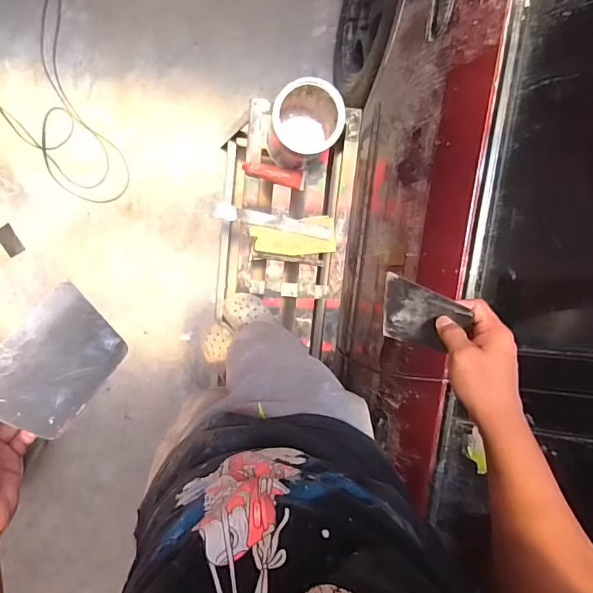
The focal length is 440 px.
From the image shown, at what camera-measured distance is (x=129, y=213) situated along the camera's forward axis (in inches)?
64.34

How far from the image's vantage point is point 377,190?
1.230m

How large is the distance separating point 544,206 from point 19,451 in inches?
42.14

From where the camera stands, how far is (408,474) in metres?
0.959

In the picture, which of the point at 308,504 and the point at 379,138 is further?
the point at 379,138

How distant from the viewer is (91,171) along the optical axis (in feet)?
5.245

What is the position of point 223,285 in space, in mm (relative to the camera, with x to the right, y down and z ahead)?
(-269, -38, 1588)

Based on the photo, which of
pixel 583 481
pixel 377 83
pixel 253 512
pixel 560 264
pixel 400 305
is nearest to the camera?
pixel 253 512

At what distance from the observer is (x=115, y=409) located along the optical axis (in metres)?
1.658

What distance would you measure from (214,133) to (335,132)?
69.9 cm

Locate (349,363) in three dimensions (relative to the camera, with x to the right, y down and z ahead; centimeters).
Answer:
(14.0, 18.6, 122.9)

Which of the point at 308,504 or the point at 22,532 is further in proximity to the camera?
the point at 22,532

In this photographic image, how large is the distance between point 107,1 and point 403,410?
1700 mm

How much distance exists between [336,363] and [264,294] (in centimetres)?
28.3

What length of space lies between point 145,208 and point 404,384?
1.160 m

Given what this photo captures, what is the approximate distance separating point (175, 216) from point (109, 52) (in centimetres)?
62.1

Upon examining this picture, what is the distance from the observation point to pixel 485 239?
87.9 centimetres

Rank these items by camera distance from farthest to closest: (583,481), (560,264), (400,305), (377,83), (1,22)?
(1,22), (377,83), (560,264), (583,481), (400,305)

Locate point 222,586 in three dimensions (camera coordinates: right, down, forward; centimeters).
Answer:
(-4.5, 17.5, 25.8)

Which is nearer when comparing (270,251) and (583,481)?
(583,481)

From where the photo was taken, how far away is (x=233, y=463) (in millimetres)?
400

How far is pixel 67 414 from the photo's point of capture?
1.303 feet

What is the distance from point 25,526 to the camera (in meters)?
1.583
